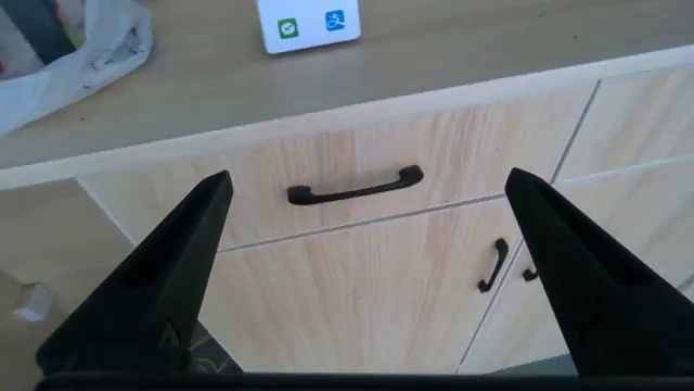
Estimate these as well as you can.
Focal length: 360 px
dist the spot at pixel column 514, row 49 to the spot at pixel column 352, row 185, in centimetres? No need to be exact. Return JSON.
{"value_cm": 19}
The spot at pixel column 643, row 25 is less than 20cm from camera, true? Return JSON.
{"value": false}
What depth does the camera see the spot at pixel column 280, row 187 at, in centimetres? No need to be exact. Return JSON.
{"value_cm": 31}
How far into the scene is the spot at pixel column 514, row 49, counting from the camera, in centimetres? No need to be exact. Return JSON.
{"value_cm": 31}
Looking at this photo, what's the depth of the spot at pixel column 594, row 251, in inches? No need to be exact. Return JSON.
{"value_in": 3}
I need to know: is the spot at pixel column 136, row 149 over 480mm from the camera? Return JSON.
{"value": false}
